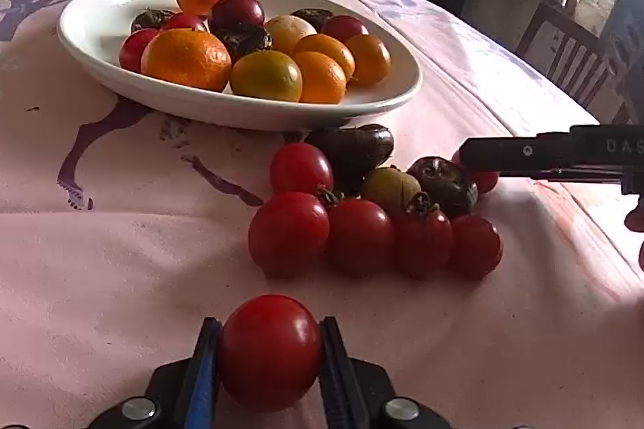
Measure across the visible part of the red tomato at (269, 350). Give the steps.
True size ≈ 3.2 cm
Edges: (269, 294), (269, 412)
Size in pixels = 412 − 294 = 118 px
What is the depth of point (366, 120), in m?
0.25
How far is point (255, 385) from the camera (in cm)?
10.1
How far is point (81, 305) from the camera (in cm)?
13.3
